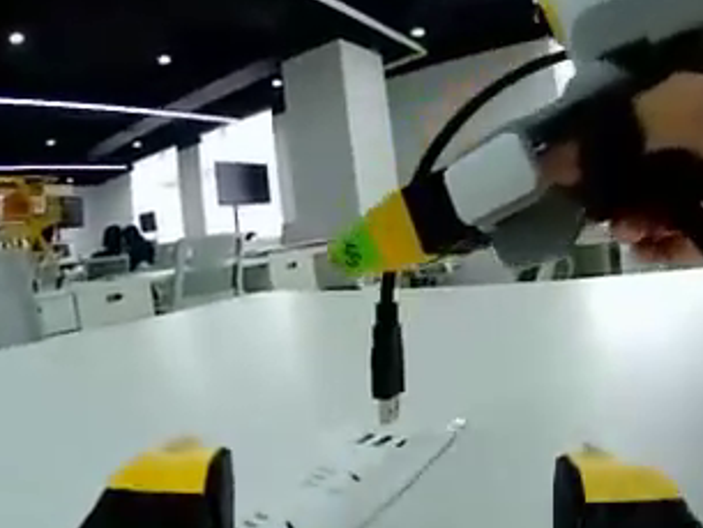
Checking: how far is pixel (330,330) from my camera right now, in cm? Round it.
About 52 cm from the camera.
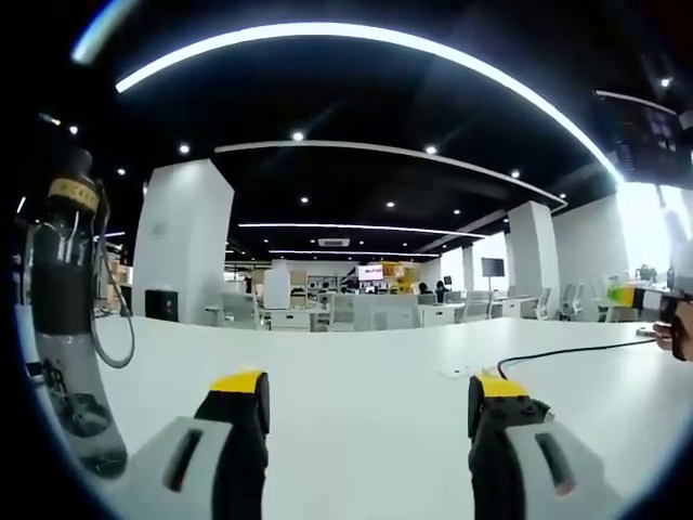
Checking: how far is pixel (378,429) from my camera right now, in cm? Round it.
About 21 cm from the camera.
